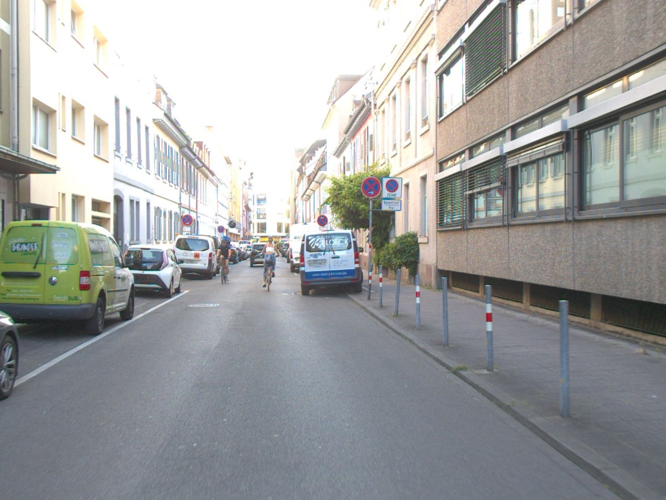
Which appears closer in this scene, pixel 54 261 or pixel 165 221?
pixel 54 261

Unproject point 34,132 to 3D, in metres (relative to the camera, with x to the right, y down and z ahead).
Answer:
(-7.96, -3.00, 19.79)

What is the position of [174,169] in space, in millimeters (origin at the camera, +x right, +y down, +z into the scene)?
(-10364, -4998, 48777)

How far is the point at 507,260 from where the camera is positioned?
16.1 metres

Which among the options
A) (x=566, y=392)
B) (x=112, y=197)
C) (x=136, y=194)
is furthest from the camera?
(x=136, y=194)

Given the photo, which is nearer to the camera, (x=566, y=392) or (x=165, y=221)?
(x=566, y=392)

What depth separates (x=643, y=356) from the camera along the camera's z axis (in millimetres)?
9419

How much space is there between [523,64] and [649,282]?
6.30m

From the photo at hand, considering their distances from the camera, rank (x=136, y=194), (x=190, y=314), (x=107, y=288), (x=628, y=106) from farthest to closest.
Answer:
(x=136, y=194)
(x=190, y=314)
(x=107, y=288)
(x=628, y=106)

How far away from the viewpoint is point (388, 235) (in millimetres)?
32607

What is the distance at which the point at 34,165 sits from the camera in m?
16.9

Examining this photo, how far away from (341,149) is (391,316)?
40196 mm

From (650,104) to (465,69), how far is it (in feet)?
32.1

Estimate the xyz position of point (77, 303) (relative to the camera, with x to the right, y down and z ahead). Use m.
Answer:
(-4.08, 0.81, 11.89)

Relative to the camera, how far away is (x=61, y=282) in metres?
11.9

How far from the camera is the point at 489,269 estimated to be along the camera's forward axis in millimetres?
17595

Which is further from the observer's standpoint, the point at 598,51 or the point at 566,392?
the point at 598,51

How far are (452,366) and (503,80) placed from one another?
8738 mm

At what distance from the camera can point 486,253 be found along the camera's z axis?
17699mm

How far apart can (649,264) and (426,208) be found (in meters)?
15.6

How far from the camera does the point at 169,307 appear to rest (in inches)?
701

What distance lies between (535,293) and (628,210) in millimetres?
5136

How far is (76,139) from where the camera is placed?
24231 mm
